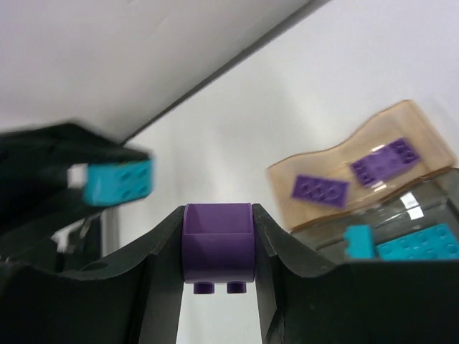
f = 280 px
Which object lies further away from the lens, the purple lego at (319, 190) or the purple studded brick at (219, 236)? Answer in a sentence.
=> Given the purple lego at (319, 190) and the purple studded brick at (219, 236), the farther one from the lens is the purple lego.
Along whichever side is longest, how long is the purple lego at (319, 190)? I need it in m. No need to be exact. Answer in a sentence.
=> The estimated length of the purple lego at (319, 190) is 0.06m.
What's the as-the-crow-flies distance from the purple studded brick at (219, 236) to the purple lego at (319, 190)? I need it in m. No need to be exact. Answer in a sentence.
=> A string stretched from the purple studded brick at (219, 236) to the purple lego at (319, 190) would measure 0.23m.
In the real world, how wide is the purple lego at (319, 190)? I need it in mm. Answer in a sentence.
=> In reality, the purple lego at (319, 190) is 30mm wide.
